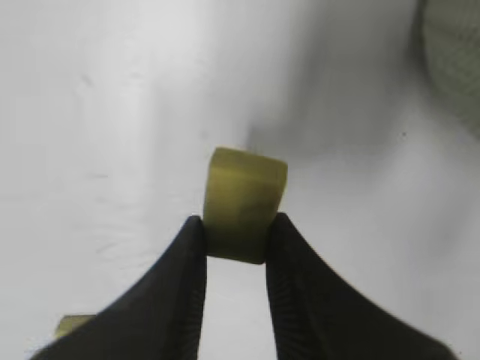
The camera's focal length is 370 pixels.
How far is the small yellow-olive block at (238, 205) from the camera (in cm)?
10.6
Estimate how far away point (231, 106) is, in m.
0.157
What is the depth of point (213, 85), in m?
0.152
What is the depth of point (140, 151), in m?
0.167
